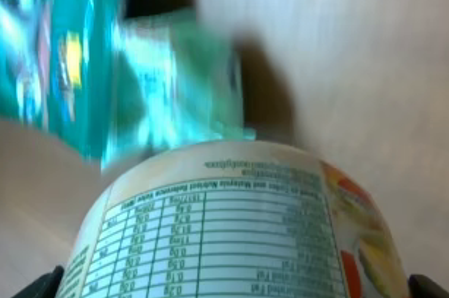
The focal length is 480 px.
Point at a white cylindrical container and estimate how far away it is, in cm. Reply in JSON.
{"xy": [234, 288], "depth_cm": 6.5}
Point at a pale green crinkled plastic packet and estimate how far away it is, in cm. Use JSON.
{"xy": [176, 66], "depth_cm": 21.7}
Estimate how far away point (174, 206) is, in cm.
7.8
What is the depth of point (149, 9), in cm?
28.5
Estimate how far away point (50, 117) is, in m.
0.290
